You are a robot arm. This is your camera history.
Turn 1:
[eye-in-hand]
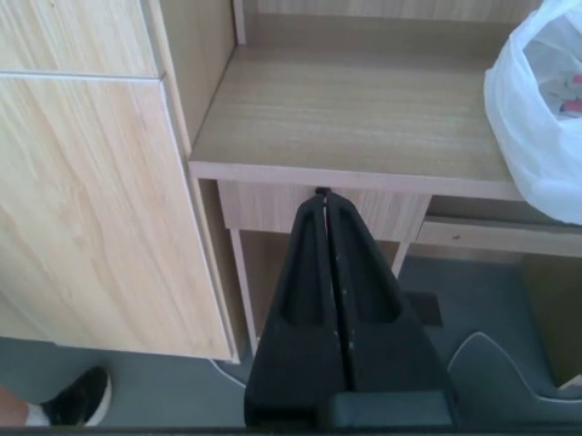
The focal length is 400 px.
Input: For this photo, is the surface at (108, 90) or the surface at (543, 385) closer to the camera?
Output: The surface at (108, 90)
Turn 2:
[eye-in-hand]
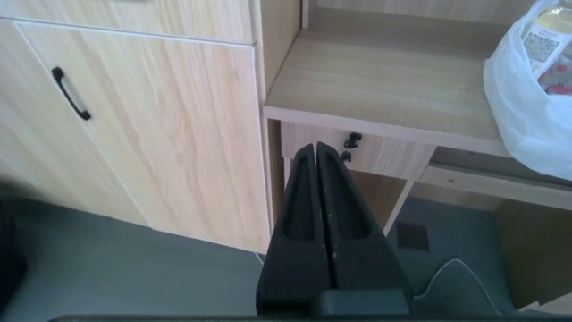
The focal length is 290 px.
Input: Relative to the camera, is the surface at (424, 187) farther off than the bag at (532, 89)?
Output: Yep
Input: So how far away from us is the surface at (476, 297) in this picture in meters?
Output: ~1.029 metres
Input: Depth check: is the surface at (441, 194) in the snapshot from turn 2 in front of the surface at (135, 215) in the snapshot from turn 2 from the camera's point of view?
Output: Nope
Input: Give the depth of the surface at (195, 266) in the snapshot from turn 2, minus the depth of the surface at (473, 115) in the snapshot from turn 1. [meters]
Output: 0.419 metres
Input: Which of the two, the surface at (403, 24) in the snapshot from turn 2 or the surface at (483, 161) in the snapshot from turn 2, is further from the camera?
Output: The surface at (403, 24) in the snapshot from turn 2
